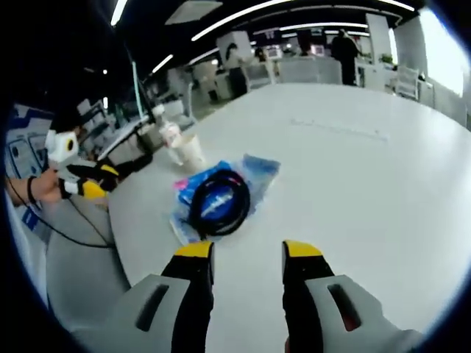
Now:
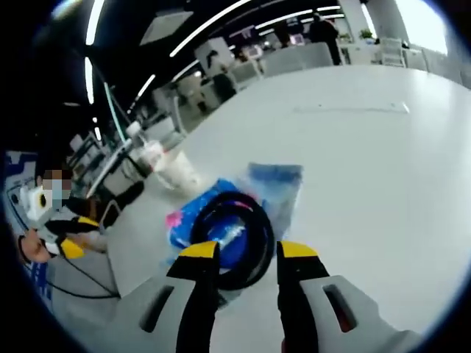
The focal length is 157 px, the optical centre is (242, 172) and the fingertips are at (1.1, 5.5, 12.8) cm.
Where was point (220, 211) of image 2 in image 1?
[217, 182]
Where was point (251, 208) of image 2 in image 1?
[239, 183]
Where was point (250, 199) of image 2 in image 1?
[240, 178]
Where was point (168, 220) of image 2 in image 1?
[175, 185]
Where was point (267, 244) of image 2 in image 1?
[244, 209]
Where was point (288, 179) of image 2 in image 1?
[268, 170]
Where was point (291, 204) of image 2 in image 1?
[266, 186]
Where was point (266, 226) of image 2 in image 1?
[246, 197]
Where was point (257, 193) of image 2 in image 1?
[245, 175]
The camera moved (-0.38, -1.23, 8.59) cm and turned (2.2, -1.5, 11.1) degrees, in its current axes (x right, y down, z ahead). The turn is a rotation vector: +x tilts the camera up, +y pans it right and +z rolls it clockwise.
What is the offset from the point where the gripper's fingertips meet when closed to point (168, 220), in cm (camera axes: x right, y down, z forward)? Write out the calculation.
Match in image 1: (175, 185)
Lens distortion: too large to triangulate
Depth by eye ~ 20.6 cm
Right of the camera ~ -11.0 cm
Down from the camera ~ 7.2 cm
From the fingertips = (right, down, depth) - fingertips = (-11.0, 7.2, 20.6) - (1.1, 5.5, 12.8) = (-12.1, 1.7, 7.8) cm
Between the fingers? no
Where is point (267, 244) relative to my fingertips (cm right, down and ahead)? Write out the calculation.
Match in image 1: (244, 209)
Lens distortion: too large to triangulate
Depth by eye ~ 13.3 cm
Right of the camera ~ 2.3 cm
Down from the camera ~ 6.7 cm
From the fingertips = (right, down, depth) - fingertips = (2.3, 6.7, 13.3) - (1.1, 5.5, 12.8) = (1.2, 1.2, 0.5) cm
Between the fingers? maybe
